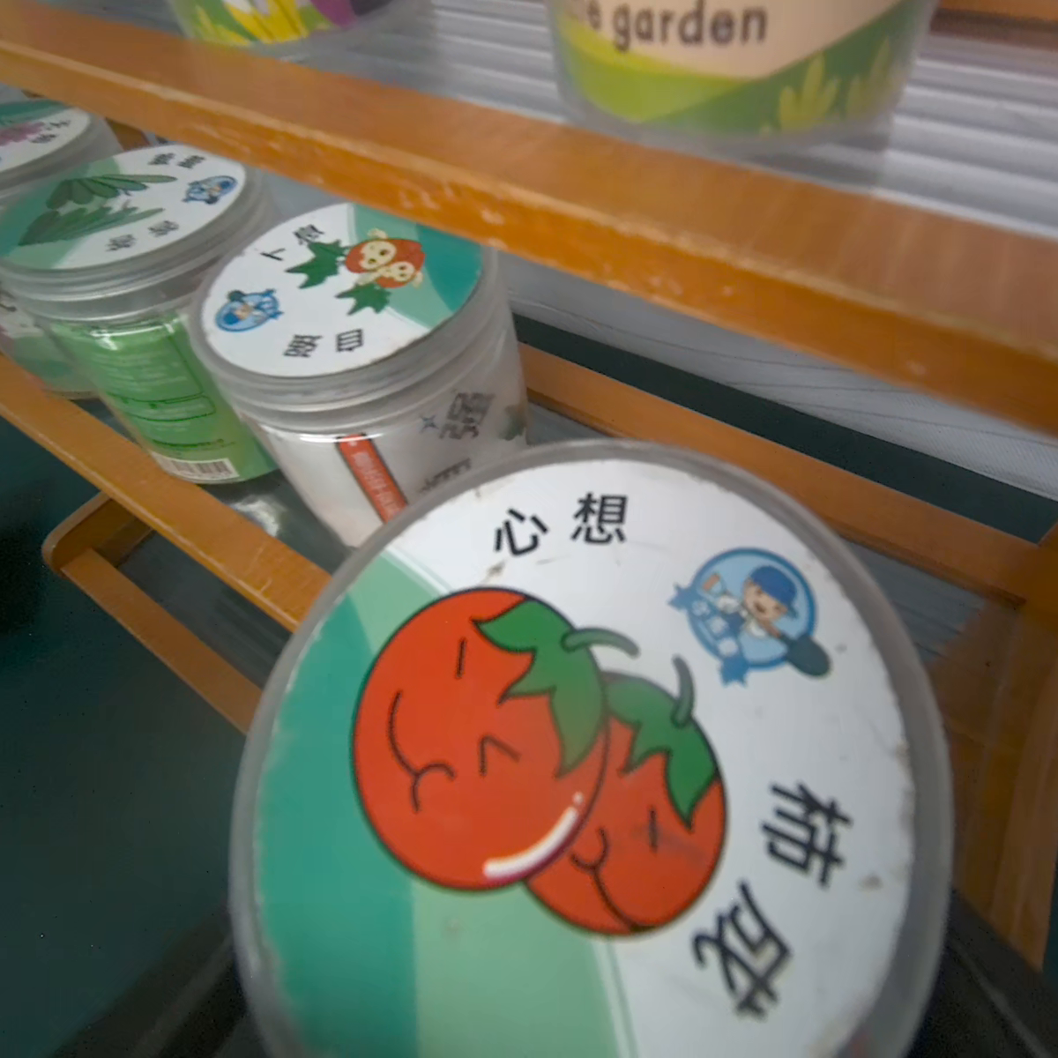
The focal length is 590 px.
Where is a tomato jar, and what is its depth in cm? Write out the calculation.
Position in the image: (595, 787)
Opposite edges: (245, 749), (946, 749)
Span in the image = 946 - 245 = 701 px
Physical span ≈ 7.5 cm
Distance = focal length · physical span / span in the image = 590 · 7.5 / 701 = 6.3 cm
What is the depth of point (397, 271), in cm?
16.2
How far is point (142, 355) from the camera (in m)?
0.185
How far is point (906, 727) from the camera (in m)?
0.061
